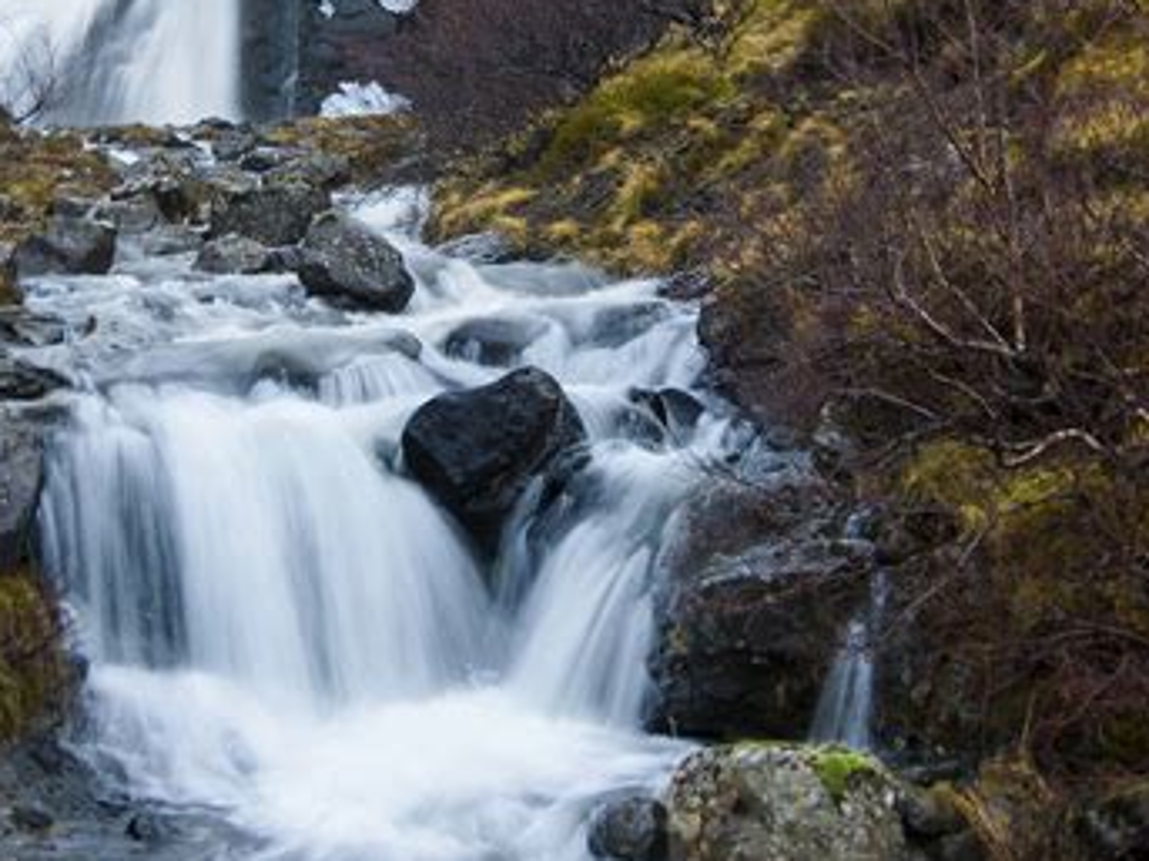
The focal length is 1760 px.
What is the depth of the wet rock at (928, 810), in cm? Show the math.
Edges: (900, 810), (963, 811)
True size ≈ 21.5 cm
Size in the image = √((963 - 900)² + (811 - 810)²) = 63 px
Depth = focal length × true size / size in the image = 1760 × 21.5 / 63 = 600.6 cm
